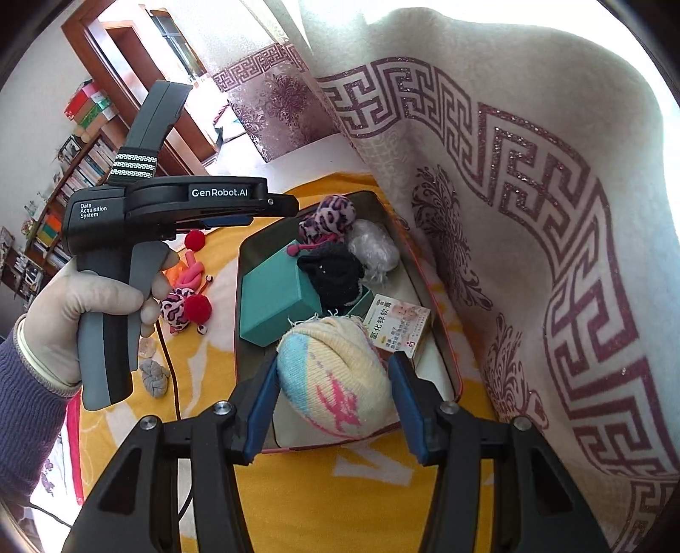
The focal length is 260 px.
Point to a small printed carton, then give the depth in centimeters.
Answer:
(400, 323), 20.4 centimeters

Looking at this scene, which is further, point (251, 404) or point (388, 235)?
point (388, 235)

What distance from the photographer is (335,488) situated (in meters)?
0.19

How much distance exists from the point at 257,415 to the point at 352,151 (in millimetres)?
487

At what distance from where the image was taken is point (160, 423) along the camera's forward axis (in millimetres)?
63

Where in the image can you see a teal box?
(276, 298)

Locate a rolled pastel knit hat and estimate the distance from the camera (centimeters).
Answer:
[336, 379], 10.2 centimeters

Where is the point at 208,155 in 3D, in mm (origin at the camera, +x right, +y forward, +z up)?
(-1420, 2393, 1513)

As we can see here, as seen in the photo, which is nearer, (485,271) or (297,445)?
(485,271)

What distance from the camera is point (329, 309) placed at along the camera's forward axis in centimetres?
24.6

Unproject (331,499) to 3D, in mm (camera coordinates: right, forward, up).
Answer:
(-3, 182, -191)

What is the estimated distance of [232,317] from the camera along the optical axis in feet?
1.07

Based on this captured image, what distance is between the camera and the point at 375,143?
15.3 cm

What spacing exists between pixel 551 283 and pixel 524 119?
0.07m

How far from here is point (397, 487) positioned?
0.17 m

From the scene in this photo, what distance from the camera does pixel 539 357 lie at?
84mm

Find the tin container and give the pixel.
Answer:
(442, 336)

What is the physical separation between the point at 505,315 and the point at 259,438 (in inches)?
6.37

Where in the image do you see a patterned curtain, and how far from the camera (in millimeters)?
(531, 213), 80 millimeters

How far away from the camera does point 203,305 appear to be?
32.6 centimetres

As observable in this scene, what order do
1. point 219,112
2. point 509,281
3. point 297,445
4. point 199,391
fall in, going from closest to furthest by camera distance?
point 509,281 < point 297,445 < point 199,391 < point 219,112

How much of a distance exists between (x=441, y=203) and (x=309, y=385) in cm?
18.4
